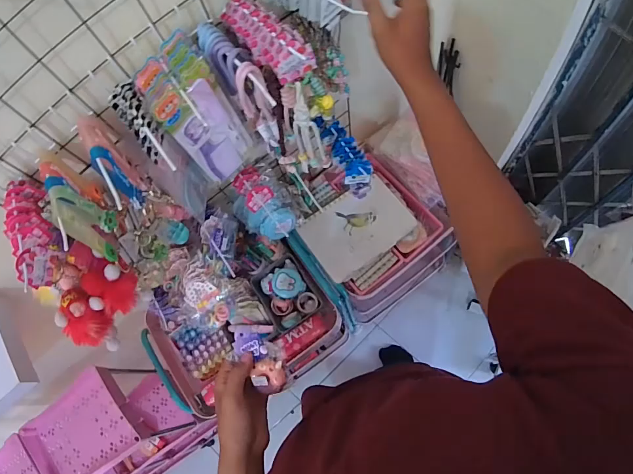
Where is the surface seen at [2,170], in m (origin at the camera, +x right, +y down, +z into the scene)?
(-0.354, -0.064, 0.349)

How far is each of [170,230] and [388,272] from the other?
0.46m

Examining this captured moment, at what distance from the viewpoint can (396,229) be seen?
2.669 feet

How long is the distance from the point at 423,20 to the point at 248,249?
542 mm

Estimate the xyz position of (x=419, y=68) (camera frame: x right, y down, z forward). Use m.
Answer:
(0.115, -0.180, 0.402)

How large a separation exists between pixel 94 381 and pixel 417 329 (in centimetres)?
111.9

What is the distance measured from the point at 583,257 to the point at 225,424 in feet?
1.71

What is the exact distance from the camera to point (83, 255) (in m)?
0.42

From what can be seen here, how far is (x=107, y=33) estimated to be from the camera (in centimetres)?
33.4

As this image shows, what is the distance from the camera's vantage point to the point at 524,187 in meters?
1.25

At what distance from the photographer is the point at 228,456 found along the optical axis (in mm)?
417

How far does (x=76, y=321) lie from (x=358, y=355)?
1129mm

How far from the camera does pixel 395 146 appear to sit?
2.725ft

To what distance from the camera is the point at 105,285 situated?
416mm

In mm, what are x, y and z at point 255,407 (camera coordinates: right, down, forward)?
(-71, 208, 453)

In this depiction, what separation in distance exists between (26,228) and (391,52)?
43.9cm

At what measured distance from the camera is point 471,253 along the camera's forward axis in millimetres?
419

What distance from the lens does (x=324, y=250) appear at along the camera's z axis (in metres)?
0.79
